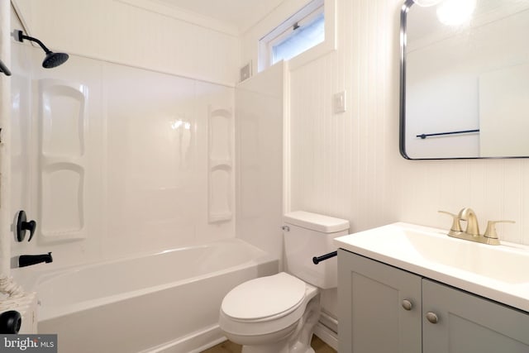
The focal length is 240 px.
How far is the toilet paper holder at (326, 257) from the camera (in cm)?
114.4
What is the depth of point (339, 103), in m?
1.492
